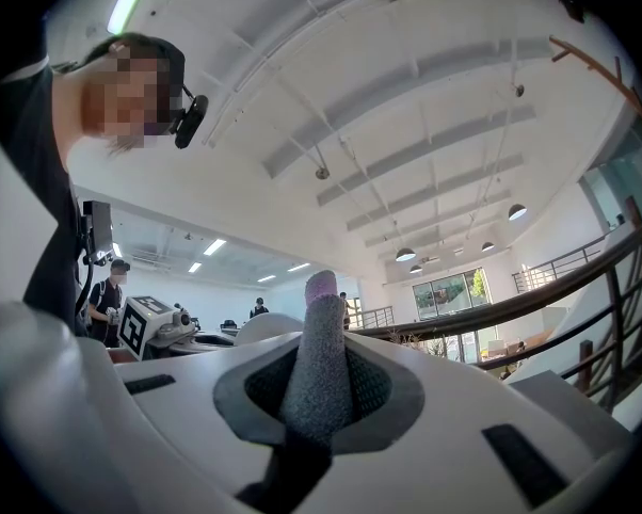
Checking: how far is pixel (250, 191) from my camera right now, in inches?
94in.
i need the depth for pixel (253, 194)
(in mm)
2429mm.
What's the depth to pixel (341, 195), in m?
3.65m.
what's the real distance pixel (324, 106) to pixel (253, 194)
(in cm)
174cm.
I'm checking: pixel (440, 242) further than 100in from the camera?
Yep.
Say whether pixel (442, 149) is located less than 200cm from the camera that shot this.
Nope.
